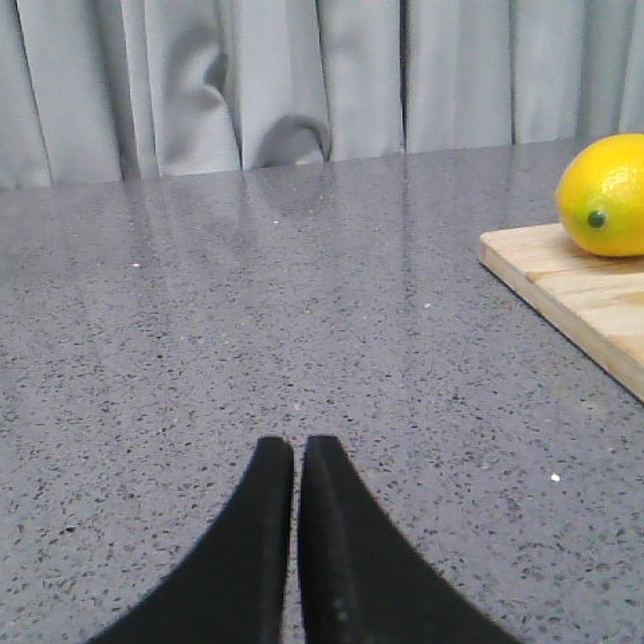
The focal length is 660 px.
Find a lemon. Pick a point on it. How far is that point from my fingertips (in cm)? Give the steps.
Where the fingertips would meet: pixel (296, 482), depth ≈ 11.6 cm
Lemon: pixel (627, 195), depth ≈ 32.4 cm
Forward = object depth − fingertip depth = 32.4 − 11.6 = 20.8 cm
Right of the fingertips ≈ 16.0 cm
Down from the fingertips ≈ -8.1 cm
Distance = √(forward² + right² + down²) = √(20.8² + 16.0² + (-8.1)²) = 27.5 cm
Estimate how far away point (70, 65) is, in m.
0.66
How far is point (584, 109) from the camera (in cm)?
74.5
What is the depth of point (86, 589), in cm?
20.2
